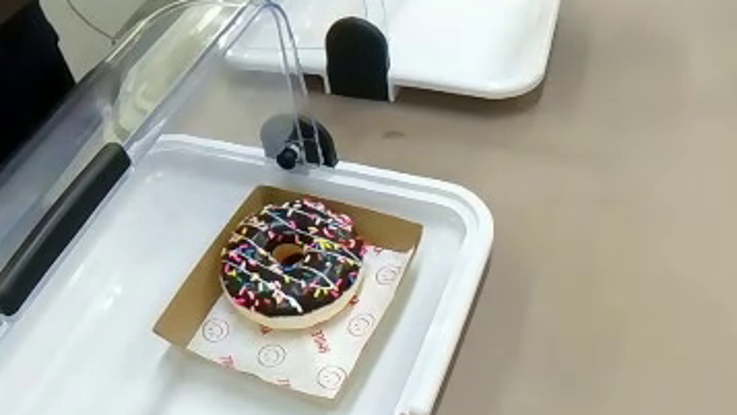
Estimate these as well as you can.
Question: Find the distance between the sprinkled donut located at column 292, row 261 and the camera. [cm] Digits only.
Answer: 47.9

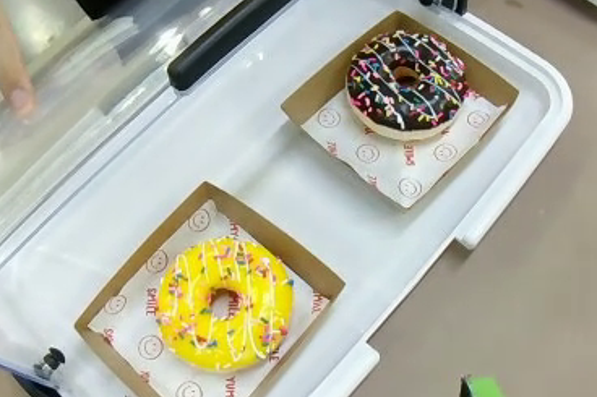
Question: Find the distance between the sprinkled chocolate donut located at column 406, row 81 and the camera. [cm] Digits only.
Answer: 43.8

